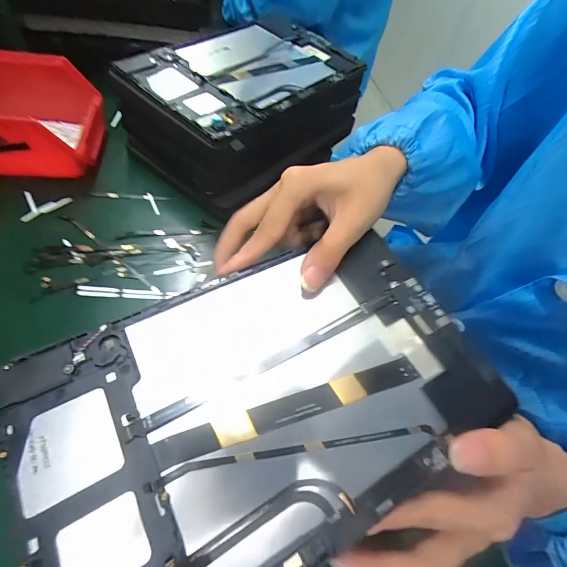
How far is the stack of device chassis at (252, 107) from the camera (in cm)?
39.0
